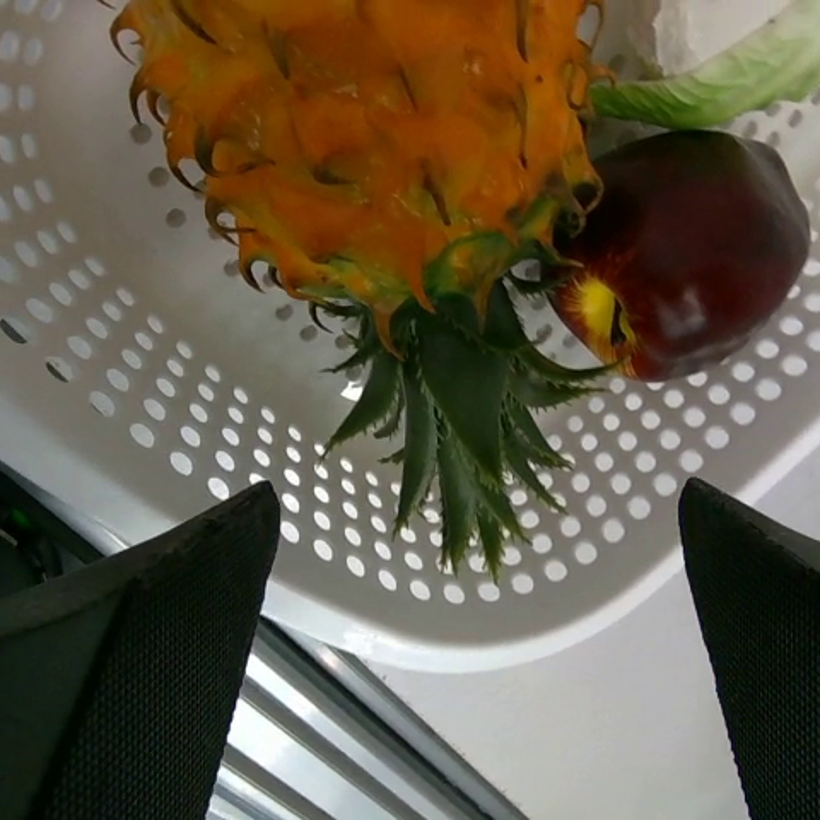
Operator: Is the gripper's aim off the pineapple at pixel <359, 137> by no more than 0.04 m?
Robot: No.
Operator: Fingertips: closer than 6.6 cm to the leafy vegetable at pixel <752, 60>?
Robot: No.
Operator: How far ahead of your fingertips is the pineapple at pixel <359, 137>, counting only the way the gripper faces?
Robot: Counting only the direction the gripper points, the pineapple at pixel <359, 137> is ahead of the jaw tips by 1.0 in.
